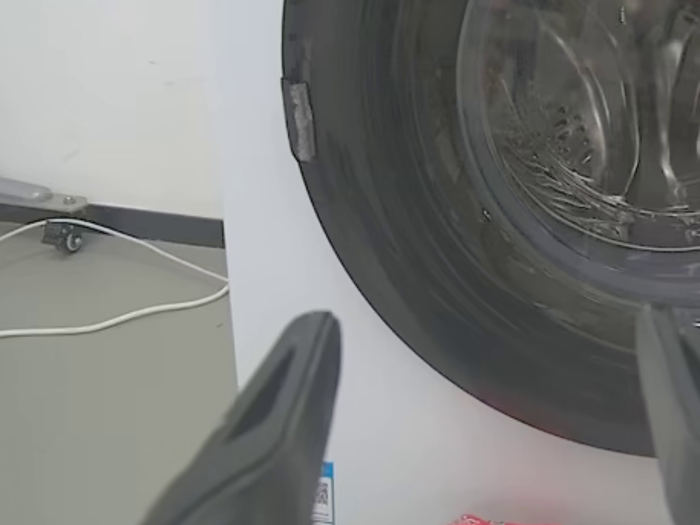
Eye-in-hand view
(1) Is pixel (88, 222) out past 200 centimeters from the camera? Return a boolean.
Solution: false
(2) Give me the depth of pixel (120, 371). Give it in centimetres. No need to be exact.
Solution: The depth of pixel (120, 371) is 101 centimeters.
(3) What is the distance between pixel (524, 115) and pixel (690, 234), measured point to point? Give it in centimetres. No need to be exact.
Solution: Between pixel (524, 115) and pixel (690, 234), the distance is 15 centimeters.
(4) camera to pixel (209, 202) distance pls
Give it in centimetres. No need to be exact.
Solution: The depth of pixel (209, 202) is 125 centimeters.
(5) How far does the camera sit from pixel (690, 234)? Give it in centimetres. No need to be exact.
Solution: Relative to the camera, pixel (690, 234) sits at a depth of 50 centimeters.
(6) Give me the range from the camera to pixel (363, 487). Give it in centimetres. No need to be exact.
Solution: Pixel (363, 487) appears at a camera distance of 63 centimeters.
